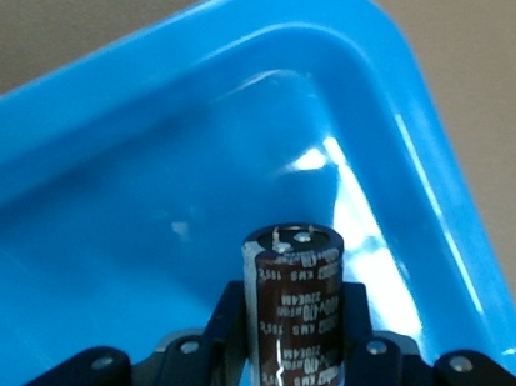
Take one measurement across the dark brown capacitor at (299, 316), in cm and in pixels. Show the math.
True span: about 2.7 cm
Edges: (246, 316), (341, 316)
Apparent span = 341 - 246 = 95 px
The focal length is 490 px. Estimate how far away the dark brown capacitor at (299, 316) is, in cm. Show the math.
Depth = focal length * true span / apparent span = 490 * 2.7 / 95 = 13.9 cm
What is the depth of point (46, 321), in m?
0.15
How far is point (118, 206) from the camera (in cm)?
14.8
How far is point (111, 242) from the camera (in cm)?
15.0
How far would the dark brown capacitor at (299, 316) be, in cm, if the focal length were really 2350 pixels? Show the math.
Depth = focal length * true span / apparent span = 2350 * 2.7 / 95 = 66.8 cm
